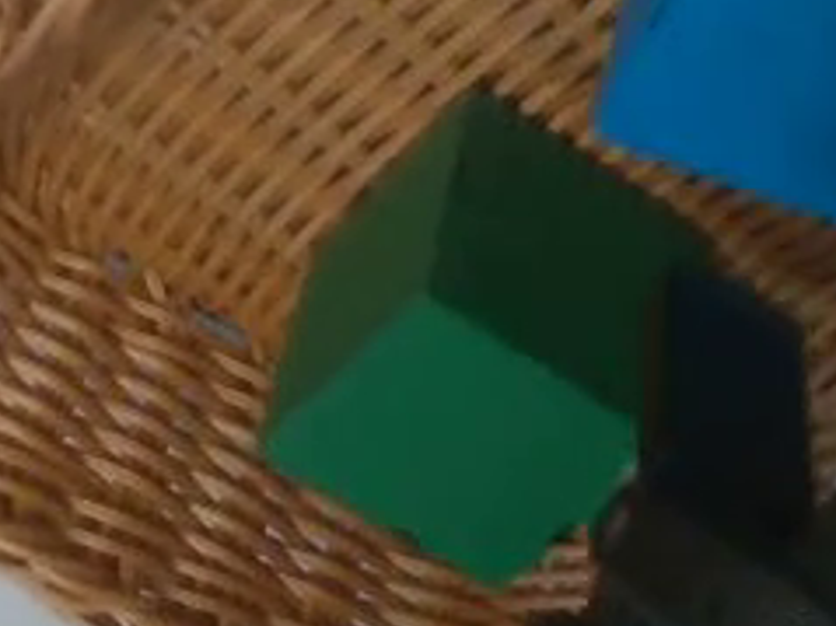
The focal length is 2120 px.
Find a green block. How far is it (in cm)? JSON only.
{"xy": [459, 368], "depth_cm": 32.1}
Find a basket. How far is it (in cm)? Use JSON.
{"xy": [1, 274], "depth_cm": 37.5}
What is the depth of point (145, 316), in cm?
39.1
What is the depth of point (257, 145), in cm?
36.5
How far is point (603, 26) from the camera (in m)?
0.341
